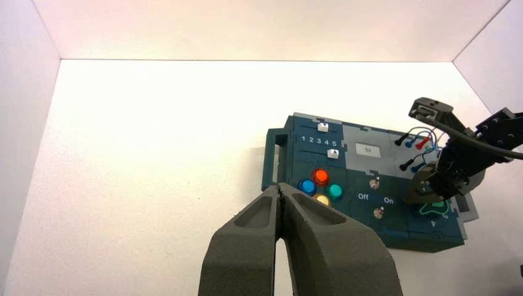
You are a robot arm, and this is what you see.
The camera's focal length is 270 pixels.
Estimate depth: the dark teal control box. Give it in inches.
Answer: 18.8 inches
